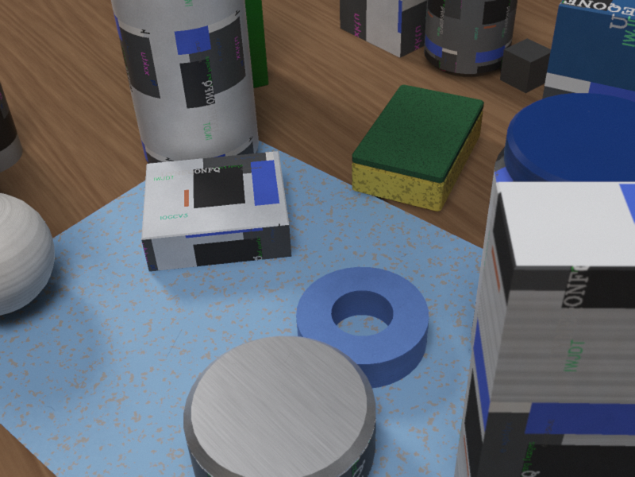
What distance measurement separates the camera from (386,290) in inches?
16.65

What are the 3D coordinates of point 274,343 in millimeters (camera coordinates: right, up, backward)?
(-20, -49, -377)

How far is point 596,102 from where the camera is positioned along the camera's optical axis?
1.116ft

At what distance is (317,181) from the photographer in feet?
1.727

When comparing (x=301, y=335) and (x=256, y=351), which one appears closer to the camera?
(x=256, y=351)

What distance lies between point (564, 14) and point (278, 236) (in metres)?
0.192

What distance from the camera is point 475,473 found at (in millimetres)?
287

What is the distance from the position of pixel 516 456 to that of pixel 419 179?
24.0 centimetres

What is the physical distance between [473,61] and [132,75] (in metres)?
0.260

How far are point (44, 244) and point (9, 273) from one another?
0.026m

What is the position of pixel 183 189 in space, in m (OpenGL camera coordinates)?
(-0.080, 0.029, -0.482)

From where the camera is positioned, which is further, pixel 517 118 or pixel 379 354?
pixel 379 354

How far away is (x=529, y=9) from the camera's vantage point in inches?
27.57

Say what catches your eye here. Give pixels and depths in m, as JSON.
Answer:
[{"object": "sponge", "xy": [417, 147], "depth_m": 0.501}, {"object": "box", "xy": [214, 211], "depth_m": 0.465}, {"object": "can", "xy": [281, 413], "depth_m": 0.347}]

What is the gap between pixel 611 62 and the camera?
0.382m

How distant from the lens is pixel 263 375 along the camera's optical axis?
0.363 m

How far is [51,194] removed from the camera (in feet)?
1.727
